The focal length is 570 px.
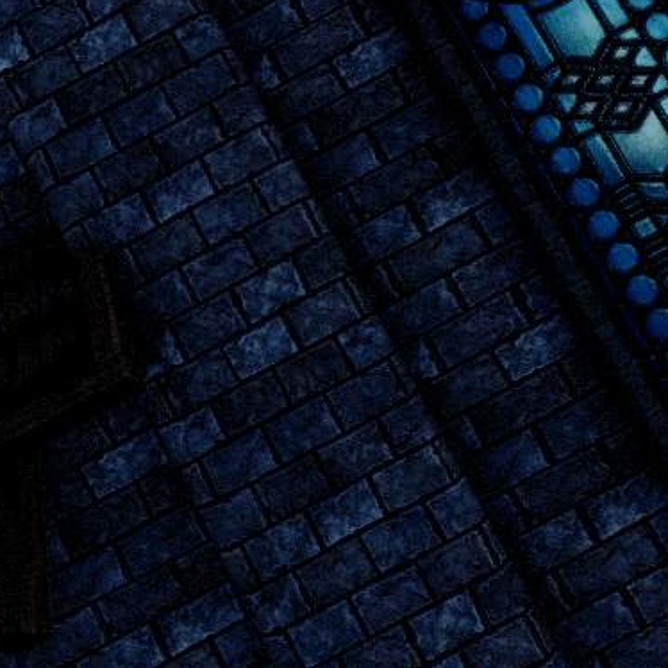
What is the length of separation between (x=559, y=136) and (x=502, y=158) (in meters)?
0.35

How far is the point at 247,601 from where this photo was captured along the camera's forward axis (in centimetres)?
250

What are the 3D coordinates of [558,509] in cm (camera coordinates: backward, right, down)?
(-263, 96, 73)

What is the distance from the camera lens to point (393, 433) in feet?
7.89

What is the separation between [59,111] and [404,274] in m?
1.67

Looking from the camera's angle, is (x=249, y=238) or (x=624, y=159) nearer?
(x=249, y=238)

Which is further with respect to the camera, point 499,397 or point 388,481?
point 499,397

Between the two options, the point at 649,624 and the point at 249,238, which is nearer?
the point at 249,238

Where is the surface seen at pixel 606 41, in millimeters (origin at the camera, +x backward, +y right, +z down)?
(-2488, 1250, -1344)

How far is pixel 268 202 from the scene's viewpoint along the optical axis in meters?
2.34

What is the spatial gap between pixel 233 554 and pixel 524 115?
7.46 ft

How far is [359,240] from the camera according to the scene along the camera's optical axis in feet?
8.40

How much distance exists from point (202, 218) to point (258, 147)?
0.38 meters

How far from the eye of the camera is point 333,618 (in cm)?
247

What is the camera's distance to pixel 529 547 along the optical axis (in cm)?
265

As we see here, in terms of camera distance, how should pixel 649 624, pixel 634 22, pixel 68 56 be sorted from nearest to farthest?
pixel 68 56, pixel 634 22, pixel 649 624

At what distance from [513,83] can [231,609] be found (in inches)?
105

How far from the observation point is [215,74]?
7.56ft

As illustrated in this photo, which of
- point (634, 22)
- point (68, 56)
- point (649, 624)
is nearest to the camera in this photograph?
point (68, 56)

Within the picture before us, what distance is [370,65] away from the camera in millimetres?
2493

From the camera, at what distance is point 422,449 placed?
7.90 ft

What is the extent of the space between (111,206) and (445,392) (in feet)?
5.45

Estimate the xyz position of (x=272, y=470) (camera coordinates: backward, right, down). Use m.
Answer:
(-2.43, -0.25, 0.54)
